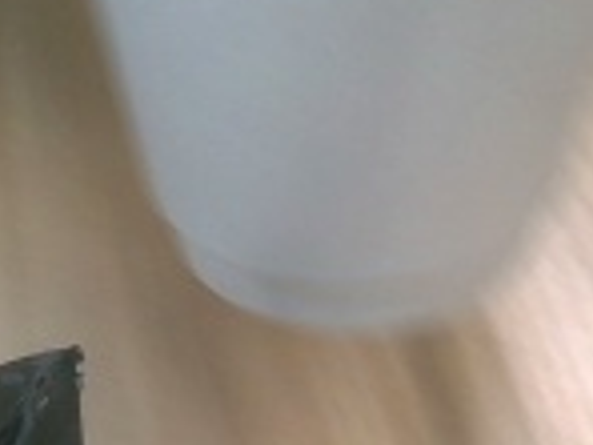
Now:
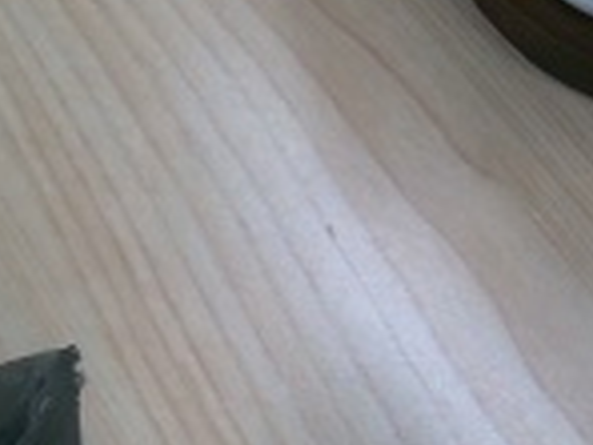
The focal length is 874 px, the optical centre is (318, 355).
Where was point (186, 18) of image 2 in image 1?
out of view
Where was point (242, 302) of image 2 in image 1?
out of view
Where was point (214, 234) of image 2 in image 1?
out of view
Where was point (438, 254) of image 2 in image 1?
out of view
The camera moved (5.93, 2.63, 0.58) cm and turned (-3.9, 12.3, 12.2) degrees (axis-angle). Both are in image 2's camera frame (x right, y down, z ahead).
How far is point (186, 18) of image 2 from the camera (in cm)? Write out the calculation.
Same point in image 1: out of view, so can't triangulate
Estimated depth ≈ 19.4 cm
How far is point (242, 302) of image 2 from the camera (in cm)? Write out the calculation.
Same point in image 1: out of view, so can't triangulate
Estimated depth ≈ 17.0 cm
